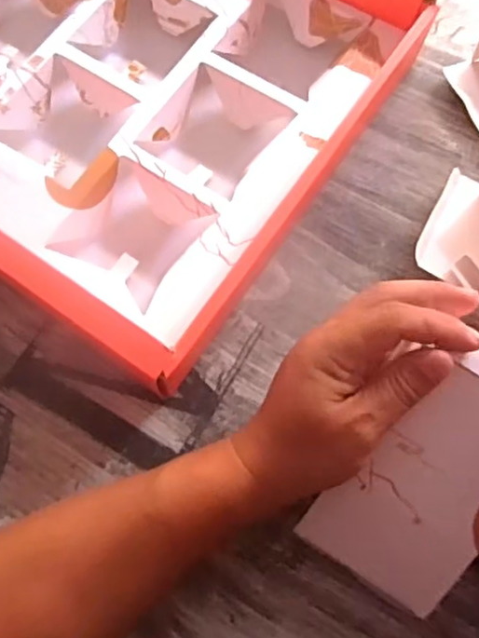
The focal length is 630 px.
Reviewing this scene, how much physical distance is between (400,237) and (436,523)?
198mm

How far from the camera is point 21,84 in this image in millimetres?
456

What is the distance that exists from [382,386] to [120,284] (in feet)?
0.64

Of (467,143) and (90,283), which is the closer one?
(90,283)

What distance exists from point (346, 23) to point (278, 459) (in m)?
0.34

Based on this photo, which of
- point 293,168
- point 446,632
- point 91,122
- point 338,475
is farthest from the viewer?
point 91,122

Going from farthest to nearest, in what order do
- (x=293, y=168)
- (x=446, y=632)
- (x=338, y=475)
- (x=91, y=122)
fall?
1. (x=91, y=122)
2. (x=293, y=168)
3. (x=446, y=632)
4. (x=338, y=475)

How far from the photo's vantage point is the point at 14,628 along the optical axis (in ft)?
1.05

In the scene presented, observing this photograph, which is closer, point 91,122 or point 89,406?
point 89,406

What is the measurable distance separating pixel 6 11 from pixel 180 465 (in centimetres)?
41.2

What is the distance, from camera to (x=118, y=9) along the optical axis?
0.49m

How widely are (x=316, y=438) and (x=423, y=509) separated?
82mm

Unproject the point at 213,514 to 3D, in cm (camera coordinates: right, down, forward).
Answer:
(-1.5, 10.1, 33.8)

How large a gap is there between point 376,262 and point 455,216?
6.4cm

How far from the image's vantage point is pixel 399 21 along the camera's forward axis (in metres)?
0.46

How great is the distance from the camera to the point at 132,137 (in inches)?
17.37

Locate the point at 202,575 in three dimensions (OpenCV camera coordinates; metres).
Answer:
(-0.024, 0.153, 0.394)

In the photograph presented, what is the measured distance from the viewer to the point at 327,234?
0.46m

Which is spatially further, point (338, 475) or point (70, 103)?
point (70, 103)

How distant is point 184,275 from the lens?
1.364 feet

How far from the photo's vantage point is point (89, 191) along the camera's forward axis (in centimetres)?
43.4

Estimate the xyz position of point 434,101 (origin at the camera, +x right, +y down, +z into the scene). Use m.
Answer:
(0.152, -0.173, 0.496)

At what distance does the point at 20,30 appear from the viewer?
51.7 centimetres
